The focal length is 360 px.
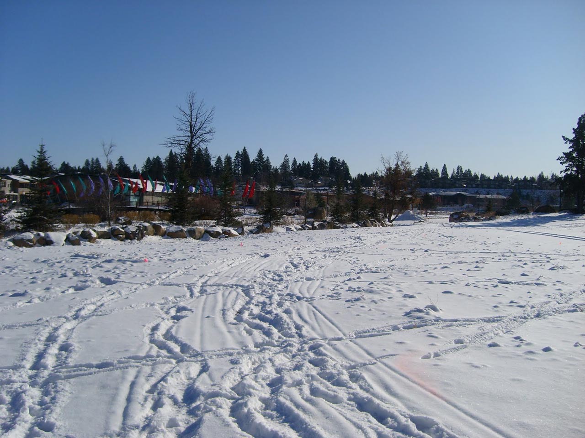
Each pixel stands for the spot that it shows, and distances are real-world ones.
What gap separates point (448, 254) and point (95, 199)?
966 inches

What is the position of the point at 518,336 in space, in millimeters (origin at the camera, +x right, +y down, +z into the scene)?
(2672, 1383, 4281)

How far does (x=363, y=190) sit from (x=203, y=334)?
31.4 m

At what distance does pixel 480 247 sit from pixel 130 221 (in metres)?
18.2

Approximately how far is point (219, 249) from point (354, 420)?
9.35 metres

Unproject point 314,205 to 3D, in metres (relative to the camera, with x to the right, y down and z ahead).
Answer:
(2.99, -1.76, 48.97)

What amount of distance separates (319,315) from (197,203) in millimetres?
25201

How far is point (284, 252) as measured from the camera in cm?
1129

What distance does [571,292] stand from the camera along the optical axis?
614 cm

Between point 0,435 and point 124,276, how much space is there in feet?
17.3

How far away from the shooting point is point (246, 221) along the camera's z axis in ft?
89.9

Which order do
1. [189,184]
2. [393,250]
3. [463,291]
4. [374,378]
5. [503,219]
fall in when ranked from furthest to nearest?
1. [503,219]
2. [189,184]
3. [393,250]
4. [463,291]
5. [374,378]

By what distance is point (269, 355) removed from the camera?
395 cm

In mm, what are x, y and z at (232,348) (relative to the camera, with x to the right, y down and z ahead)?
(-685, 1481, 4133)

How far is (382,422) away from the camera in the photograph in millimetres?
2730

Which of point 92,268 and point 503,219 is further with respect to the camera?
point 503,219

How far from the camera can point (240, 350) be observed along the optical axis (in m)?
4.07

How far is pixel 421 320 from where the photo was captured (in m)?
4.84

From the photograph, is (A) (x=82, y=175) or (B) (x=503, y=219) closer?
(B) (x=503, y=219)

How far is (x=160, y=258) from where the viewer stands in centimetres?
980

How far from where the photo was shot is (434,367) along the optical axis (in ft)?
11.6

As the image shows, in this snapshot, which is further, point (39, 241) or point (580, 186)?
point (580, 186)

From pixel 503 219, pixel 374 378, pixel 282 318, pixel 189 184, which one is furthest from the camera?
pixel 503 219
